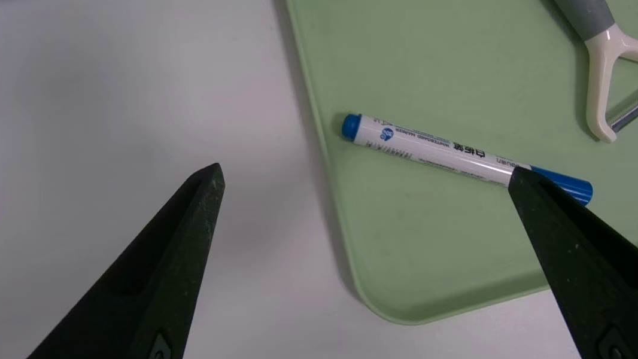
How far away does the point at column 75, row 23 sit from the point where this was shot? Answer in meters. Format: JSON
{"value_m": 0.22}
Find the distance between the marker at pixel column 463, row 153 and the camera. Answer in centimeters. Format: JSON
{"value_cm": 21}
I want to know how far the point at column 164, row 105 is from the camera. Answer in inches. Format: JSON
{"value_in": 9}
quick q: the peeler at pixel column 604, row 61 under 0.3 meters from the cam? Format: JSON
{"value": true}
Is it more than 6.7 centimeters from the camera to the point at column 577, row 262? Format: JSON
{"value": true}
